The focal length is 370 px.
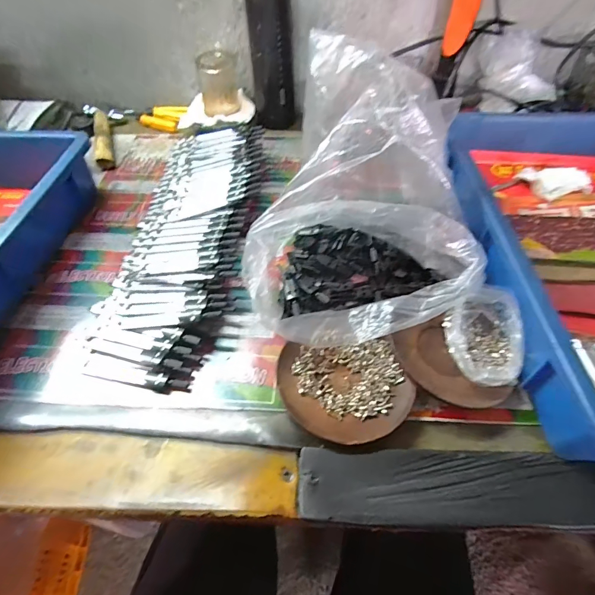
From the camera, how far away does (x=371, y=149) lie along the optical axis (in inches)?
13.55

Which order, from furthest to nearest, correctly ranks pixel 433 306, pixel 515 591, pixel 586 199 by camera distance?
pixel 515 591 → pixel 586 199 → pixel 433 306

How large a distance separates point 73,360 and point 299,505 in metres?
0.239

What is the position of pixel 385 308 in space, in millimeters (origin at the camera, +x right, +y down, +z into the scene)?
(80, 10, 335)

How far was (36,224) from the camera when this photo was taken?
0.388m

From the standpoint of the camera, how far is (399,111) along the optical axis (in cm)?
33.6

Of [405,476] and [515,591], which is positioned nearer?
[405,476]

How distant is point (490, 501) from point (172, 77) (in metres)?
0.713

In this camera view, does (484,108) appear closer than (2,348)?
No

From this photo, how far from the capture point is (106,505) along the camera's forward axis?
26.9 cm

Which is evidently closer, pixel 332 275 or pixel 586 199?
pixel 332 275

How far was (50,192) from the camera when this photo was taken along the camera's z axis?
0.399 m

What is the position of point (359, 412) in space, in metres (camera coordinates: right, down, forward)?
(0.051, 0.094, 0.301)

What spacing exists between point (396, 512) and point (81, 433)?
0.255m

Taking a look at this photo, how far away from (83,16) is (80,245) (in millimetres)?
435

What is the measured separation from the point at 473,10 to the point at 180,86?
0.450 meters

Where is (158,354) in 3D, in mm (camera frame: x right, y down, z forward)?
(-123, 50, 328)

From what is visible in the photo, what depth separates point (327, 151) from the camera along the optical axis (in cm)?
35.7

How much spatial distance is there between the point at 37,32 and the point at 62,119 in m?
0.129

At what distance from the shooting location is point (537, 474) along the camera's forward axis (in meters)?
0.271

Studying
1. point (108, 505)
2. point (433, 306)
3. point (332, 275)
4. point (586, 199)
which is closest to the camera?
point (108, 505)

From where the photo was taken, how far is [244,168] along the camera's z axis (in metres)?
0.466

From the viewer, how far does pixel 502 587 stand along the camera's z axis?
2.460 ft
